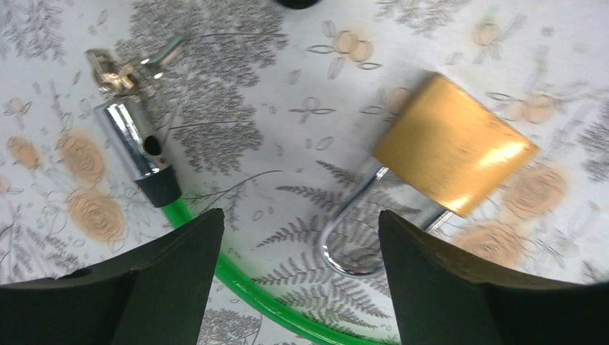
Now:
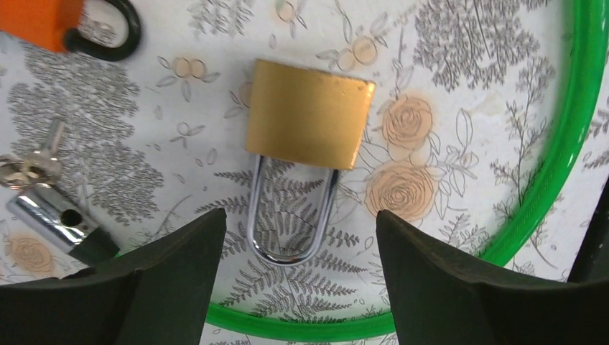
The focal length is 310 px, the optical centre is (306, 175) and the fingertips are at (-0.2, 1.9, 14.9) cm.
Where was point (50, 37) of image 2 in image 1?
out of view
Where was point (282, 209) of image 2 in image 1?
[365, 220]
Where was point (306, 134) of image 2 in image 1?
[444, 167]
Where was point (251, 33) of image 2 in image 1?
[437, 40]
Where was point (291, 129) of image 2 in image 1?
[432, 157]
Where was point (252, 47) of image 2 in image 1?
[429, 54]
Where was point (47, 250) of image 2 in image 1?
[101, 160]
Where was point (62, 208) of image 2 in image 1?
[146, 132]
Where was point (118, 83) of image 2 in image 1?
[266, 26]
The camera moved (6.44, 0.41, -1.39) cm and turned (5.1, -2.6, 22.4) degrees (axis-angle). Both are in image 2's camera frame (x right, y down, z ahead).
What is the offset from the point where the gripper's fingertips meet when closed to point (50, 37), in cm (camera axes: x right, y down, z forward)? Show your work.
Match in image 1: out of view, so can't triangulate
Estimated depth ≈ 13.5 cm
Right of the camera ≈ -11.3 cm
Down from the camera ≈ -6.1 cm
Offset = (right, down, depth) − fingertips = (-11.3, -6.1, 13.5) − (-0.2, 1.9, 14.9) = (-11.1, -8.0, -1.4) cm
Between the fingers? no
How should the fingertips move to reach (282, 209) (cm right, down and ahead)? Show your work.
Match in image 1: (365, 220)
Lens distortion: small
With the camera's turn undone = (365, 220) rotated by (-5.1, 2.6, -22.4) degrees = (399, 219)
Parallax in x = 399 − 282 = 117 px
Pixels from centre = 399 − 306 = 93 px
Depth = (focal length × move right − pixels from centre × move ahead) ÷ parallax = (310 × 6.44 − 93 × (-1.39)) ÷ 117 = (1996.4 − (-129.27)) ÷ 117 = 2125.67 ÷ 117 = 18.2 cm
Right of the camera = (x − centre x) × depth ÷ focal length = (282 − 306) × 18.2 ÷ 310 = -1.4 cm
Down from the camera = (y − centre y) × depth ÷ focal length = (209 − 175) × 18.2 ÷ 310 = 2.0 cm
Offset = (right, down, depth) − fingertips = (-1.4, 2.0, 18.2) − (-0.2, 1.9, 14.9) = (-1.2, 0.1, 3.3) cm
Between the fingers? no
